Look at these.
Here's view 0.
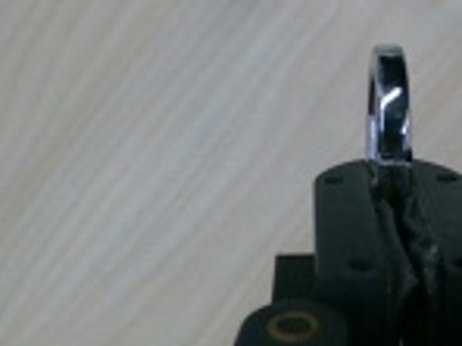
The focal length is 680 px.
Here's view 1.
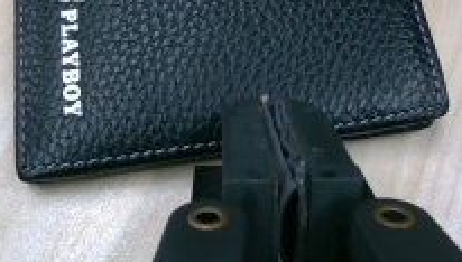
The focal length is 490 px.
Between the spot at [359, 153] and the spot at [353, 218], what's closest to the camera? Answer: The spot at [353, 218] is closest.
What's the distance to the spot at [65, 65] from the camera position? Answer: Looks like 0.111 m.
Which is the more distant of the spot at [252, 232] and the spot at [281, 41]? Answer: That's the spot at [281, 41].
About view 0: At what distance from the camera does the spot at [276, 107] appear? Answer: Its depth is about 0.283 m.
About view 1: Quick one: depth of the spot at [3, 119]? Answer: 0.119 m from the camera.
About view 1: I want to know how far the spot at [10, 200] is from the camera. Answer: Looks like 0.112 m.
